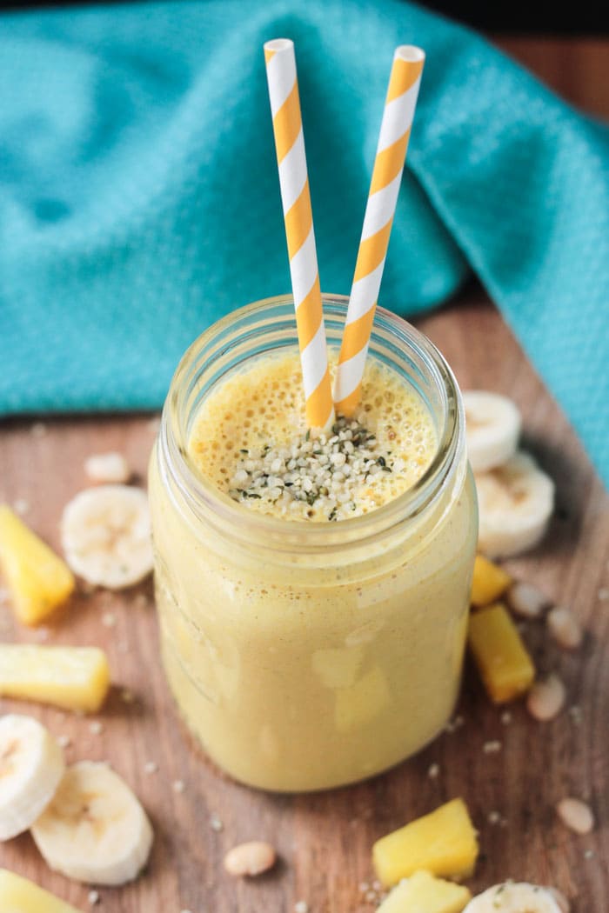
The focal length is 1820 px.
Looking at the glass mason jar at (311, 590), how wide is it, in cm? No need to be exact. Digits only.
8
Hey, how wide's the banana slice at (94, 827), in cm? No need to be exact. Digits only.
3
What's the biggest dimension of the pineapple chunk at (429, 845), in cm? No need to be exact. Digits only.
3
